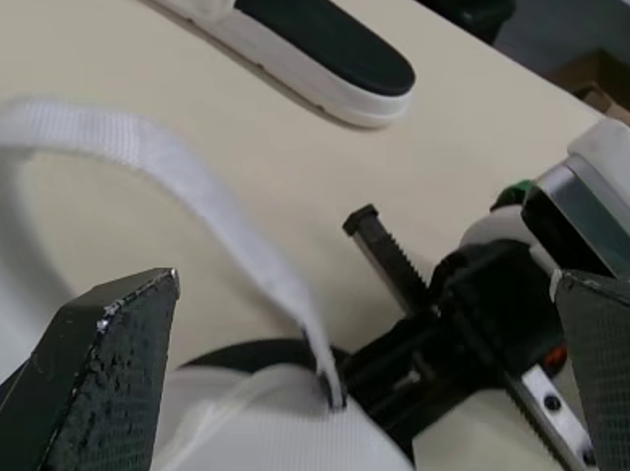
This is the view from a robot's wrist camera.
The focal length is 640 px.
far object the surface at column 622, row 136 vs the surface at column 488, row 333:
The surface at column 488, row 333.
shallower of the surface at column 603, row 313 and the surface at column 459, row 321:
The surface at column 603, row 313.
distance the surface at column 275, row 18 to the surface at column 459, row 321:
0.242m.
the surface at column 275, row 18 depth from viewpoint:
0.373m.
